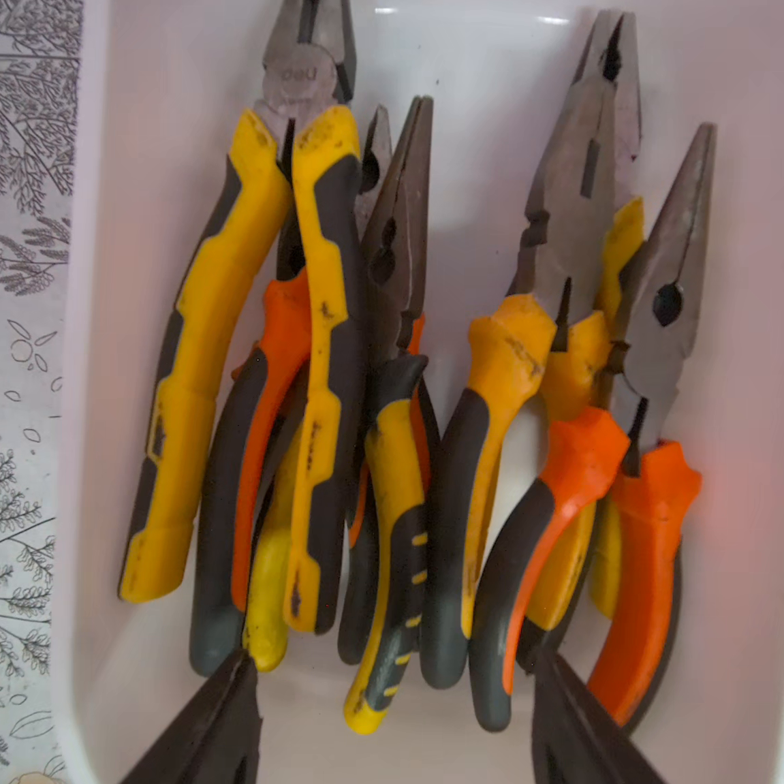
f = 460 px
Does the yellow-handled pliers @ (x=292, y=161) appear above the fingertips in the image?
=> Yes.
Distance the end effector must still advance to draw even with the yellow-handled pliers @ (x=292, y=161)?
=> Looks like 7.5 cm.
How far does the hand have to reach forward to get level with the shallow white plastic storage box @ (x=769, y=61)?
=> Looks like 6.7 cm.
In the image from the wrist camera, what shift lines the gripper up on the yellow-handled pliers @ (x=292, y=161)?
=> Correction is 3.0 cm left and 8.8 cm up.
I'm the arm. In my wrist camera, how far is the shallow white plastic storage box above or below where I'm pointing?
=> Estimate: 10.7 cm up.
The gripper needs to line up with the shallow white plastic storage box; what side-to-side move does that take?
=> Best guess: 8.5 cm right.
